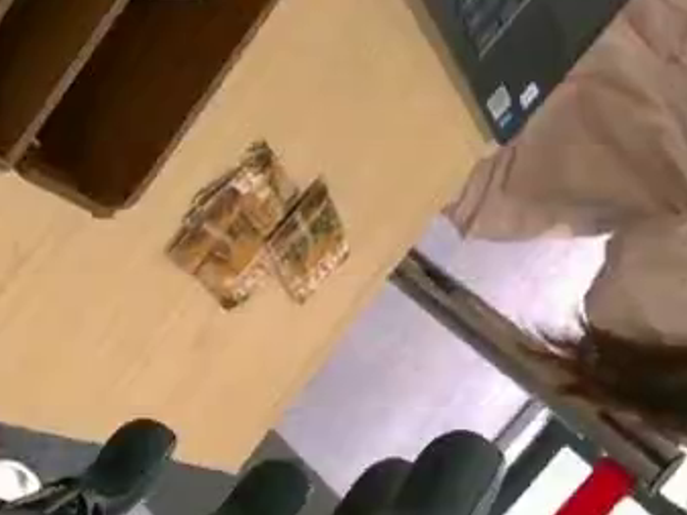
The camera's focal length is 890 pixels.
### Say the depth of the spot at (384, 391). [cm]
Around 250.2 cm.

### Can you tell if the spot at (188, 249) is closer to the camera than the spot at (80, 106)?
No

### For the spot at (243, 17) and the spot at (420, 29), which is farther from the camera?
Looks like the spot at (420, 29).

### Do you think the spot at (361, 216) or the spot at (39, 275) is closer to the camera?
That would be the spot at (39, 275).

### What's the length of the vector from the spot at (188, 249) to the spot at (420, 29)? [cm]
About 20.1 cm, straight-line.

